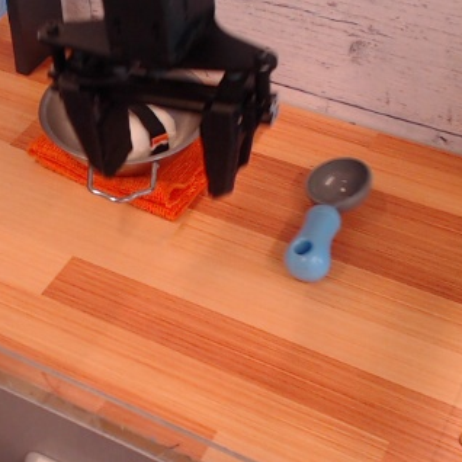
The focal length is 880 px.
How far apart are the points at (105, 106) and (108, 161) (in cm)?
2.7
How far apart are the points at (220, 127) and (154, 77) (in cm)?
3.9
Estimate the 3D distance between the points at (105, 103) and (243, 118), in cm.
6.5
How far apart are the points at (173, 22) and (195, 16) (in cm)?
2.3
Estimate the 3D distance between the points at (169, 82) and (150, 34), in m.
0.033
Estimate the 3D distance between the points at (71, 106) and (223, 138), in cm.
6.8
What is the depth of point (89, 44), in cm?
35.6
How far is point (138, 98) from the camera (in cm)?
36.8
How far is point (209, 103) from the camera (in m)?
0.350
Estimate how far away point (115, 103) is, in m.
0.390
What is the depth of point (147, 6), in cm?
32.6
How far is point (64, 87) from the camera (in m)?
0.366
